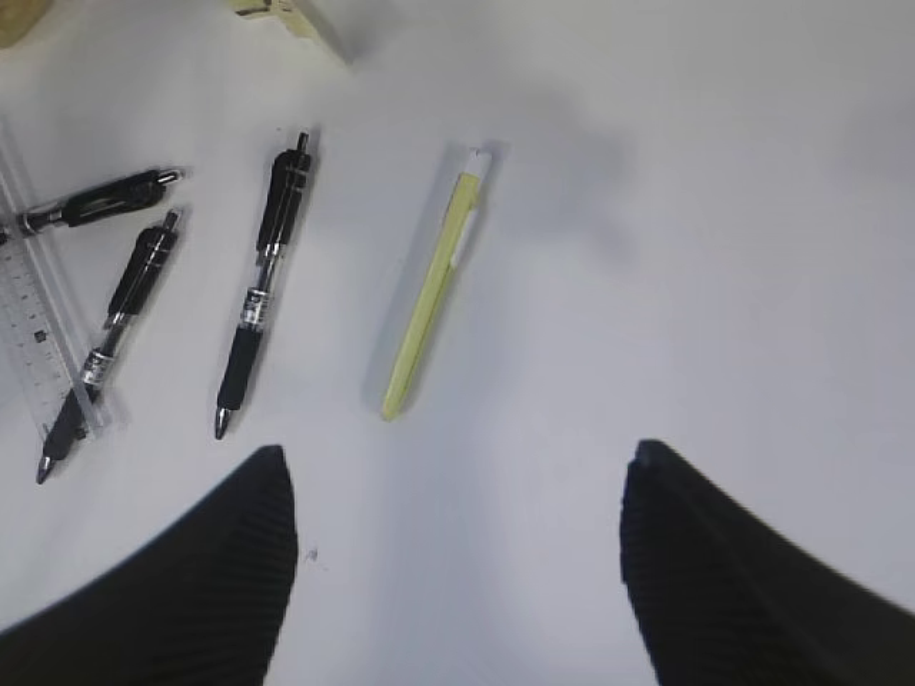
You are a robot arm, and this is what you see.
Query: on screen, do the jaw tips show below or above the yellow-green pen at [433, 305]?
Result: below
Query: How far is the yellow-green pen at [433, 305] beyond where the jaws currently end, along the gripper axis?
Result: 187 mm
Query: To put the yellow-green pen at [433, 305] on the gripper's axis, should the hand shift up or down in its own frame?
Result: down
